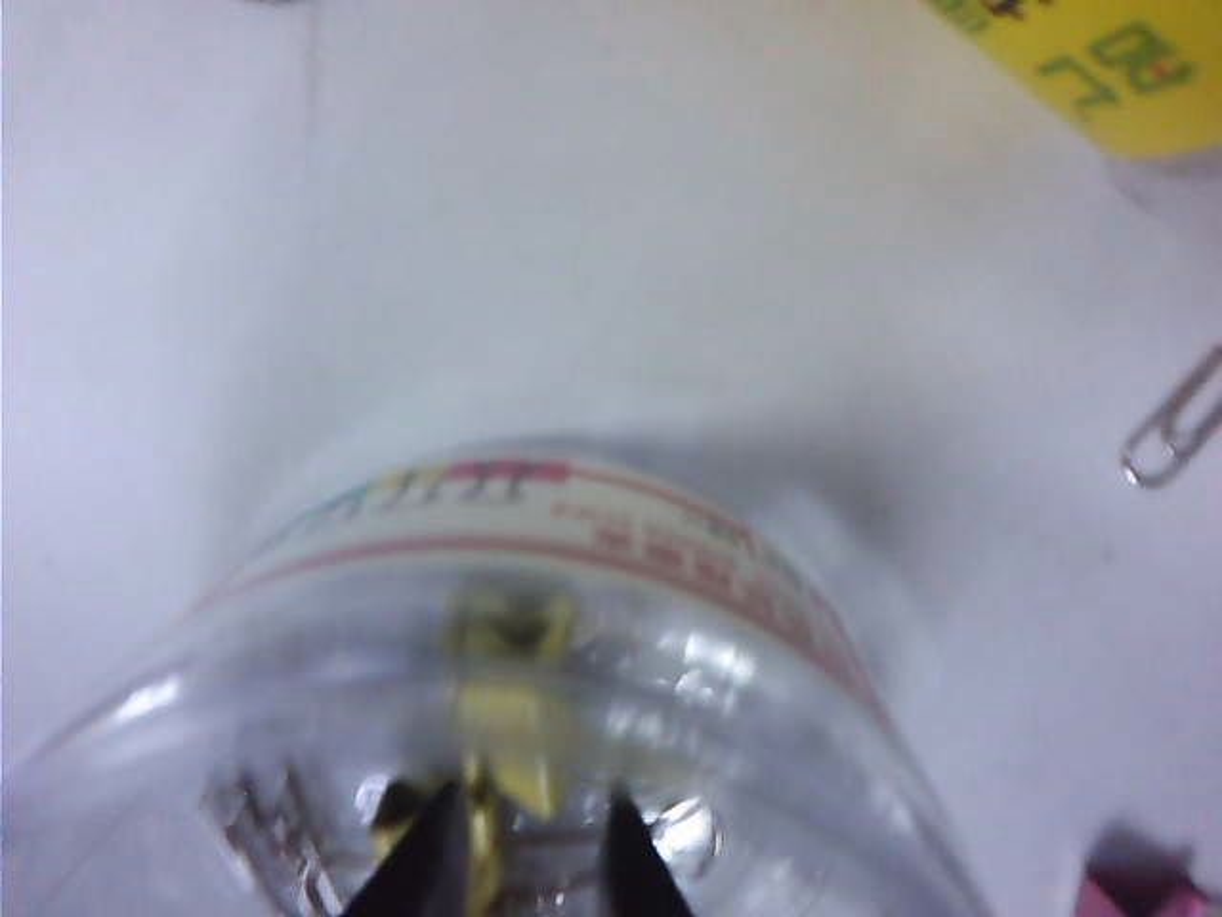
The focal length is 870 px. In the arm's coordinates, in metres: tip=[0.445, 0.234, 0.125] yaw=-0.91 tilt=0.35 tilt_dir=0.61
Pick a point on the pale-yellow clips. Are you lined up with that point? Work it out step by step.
Pale-yellow clips: pixel (501, 736)
Going straight down, the gripper lands at: (556, 695)
Error right in the picture ≈ -0.008 m
Error up in the picture ≈ -0.007 m
Picture right, in the arm's axes = (cos(yaw), sin(yaw)) = (cos(-0.91), sin(-0.91)) = (0.614, -0.790)
Picture up, in the arm's axes = (-sin(yaw), cos(yaw)) = (0.790, 0.614)
Move = error right * picture right + error up * picture up = -0.008 * (0.614, -0.790) + (-0.007) * (0.790, 0.614) = (-0.010, 0.002) m
Goal = tip + move = (0.445, 0.234) + (-0.010, 0.002) = (0.435, 0.236) m
Length of the move = sqrt((-0.010)^2 + 0.002^2) = 0.010 m
Lined up (within 0.02 m)? 0.010 < 0.02, so yes
